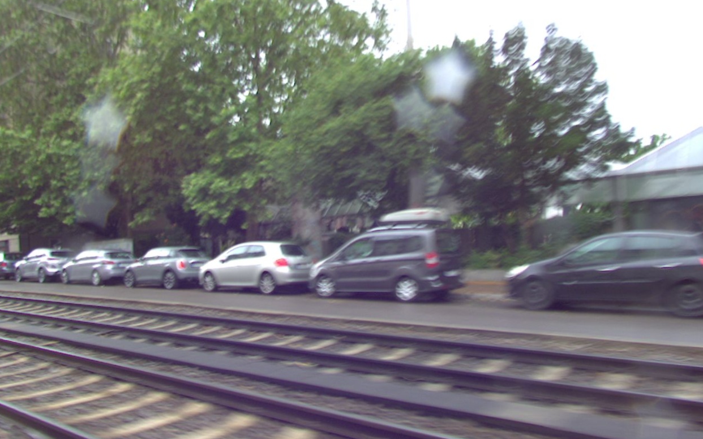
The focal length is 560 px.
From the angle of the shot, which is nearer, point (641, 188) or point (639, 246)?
point (639, 246)

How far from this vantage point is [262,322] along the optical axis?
30.6ft

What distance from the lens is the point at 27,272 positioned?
25.7 meters

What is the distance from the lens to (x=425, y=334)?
7.96 meters

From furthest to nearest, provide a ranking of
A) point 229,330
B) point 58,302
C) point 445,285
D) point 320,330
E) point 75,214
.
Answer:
point 75,214
point 58,302
point 445,285
point 229,330
point 320,330

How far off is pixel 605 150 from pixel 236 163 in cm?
1395

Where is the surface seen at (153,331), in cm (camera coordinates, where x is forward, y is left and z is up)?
(869, 314, -172)

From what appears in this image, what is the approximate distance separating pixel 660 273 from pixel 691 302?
628 mm

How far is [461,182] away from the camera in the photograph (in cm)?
1711

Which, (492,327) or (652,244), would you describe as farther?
(652,244)

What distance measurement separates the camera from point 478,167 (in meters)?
18.0

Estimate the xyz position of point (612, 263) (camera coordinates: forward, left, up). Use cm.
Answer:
(1052, -470, -78)

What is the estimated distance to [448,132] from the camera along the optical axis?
57.9ft

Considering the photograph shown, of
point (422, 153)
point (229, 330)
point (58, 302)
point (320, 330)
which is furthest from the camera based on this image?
point (422, 153)

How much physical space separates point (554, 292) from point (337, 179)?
9.69 m

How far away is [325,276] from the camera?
47.3 feet

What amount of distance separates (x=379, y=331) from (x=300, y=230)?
15.3 meters

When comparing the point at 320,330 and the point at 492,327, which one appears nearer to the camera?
the point at 492,327

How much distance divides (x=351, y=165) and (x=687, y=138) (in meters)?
9.78

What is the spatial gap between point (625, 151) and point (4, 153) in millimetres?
28911

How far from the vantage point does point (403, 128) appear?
56.4ft

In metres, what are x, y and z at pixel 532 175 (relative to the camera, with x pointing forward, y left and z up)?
(16.01, -4.96, 1.18)

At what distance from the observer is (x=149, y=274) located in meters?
19.5
